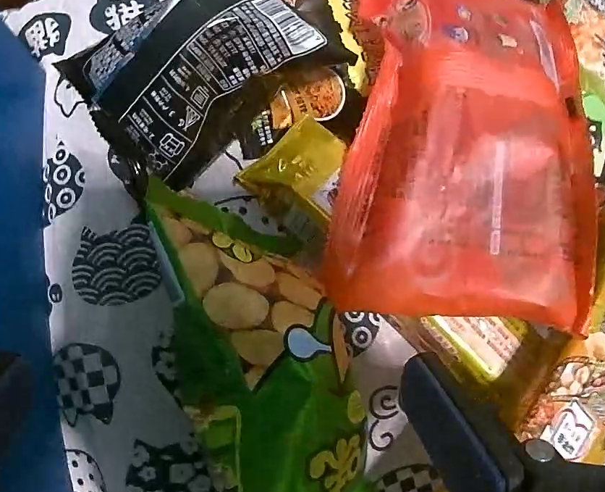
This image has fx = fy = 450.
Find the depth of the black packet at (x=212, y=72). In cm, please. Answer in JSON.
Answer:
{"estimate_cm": 15.4}
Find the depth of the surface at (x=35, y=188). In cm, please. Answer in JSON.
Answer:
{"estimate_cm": 16.6}
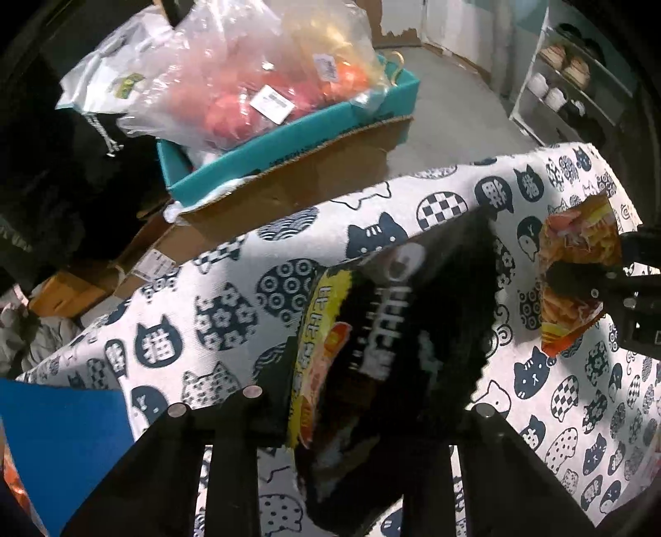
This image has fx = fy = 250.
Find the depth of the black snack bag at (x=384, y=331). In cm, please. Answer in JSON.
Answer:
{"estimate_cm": 6.2}
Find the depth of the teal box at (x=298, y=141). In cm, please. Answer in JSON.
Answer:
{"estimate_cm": 25.0}
